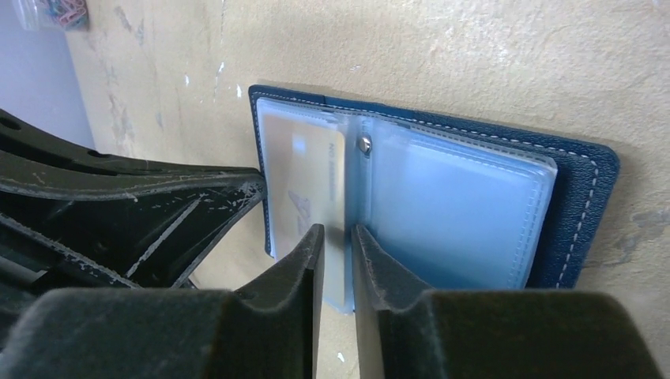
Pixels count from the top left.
<question>What's the distance from my viewpoint to the spot at pixel x=404, y=62?
a) 11.6 centimetres
b) 1.9 centimetres
c) 3.5 centimetres
d) 6.3 centimetres</question>
<answer>a) 11.6 centimetres</answer>
<question>Which is further off, the spot at pixel x=302, y=173 or the spot at pixel x=453, y=53?
a) the spot at pixel x=302, y=173
b) the spot at pixel x=453, y=53</question>
<answer>a) the spot at pixel x=302, y=173</answer>
<question>Estimate depth: the spot at pixel x=56, y=161.
a) 14.7 centimetres
b) 8.0 centimetres</question>
<answer>a) 14.7 centimetres</answer>
<question>Please report the distance between the lens and the spot at pixel x=28, y=50.
a) 49.8 centimetres
b) 70.8 centimetres</question>
<answer>a) 49.8 centimetres</answer>
<question>Guess how far the spot at pixel x=449, y=111 is from the lens.
a) 23.1 centimetres
b) 11.0 centimetres
c) 48.6 centimetres</question>
<answer>b) 11.0 centimetres</answer>
<question>How far from the camera would you say the spot at pixel x=347, y=55 is?
a) 13.3 centimetres
b) 28.1 centimetres
c) 125.7 centimetres
d) 59.5 centimetres</question>
<answer>a) 13.3 centimetres</answer>
<question>Please estimate how far the spot at pixel x=449, y=111 lies from the spot at pixel x=347, y=55.
a) 2.8 centimetres
b) 4.9 centimetres</question>
<answer>b) 4.9 centimetres</answer>
<question>need distance the spot at pixel x=404, y=62 to the spot at pixel x=453, y=53
a) 3.0 centimetres
b) 1.8 centimetres</question>
<answer>b) 1.8 centimetres</answer>
